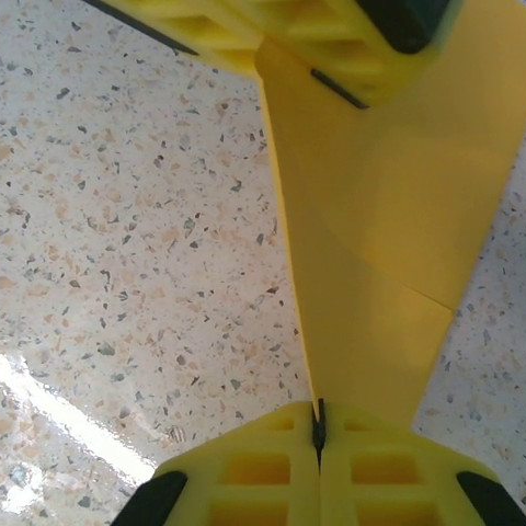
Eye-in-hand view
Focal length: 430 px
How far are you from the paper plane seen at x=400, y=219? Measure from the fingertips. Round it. 0.07 m
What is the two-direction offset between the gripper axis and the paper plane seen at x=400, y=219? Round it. right: 0.02 m; up: 0.03 m
